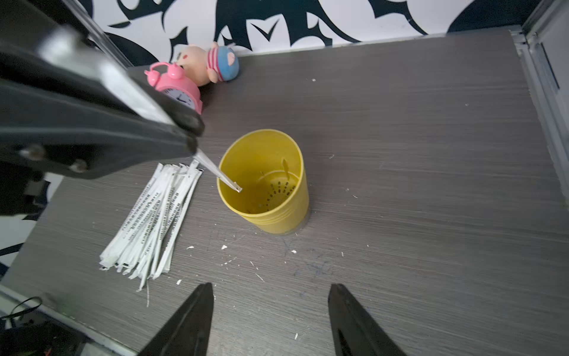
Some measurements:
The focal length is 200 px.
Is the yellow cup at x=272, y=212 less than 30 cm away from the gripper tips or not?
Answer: Yes
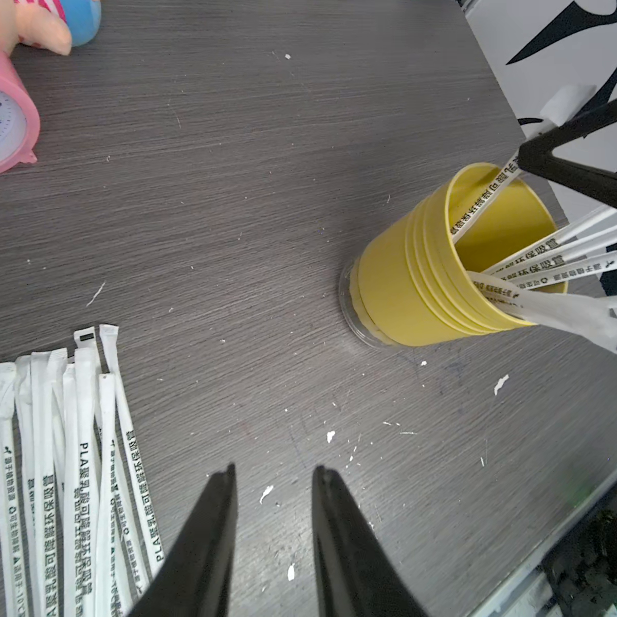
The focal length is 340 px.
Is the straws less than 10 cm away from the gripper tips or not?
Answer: No
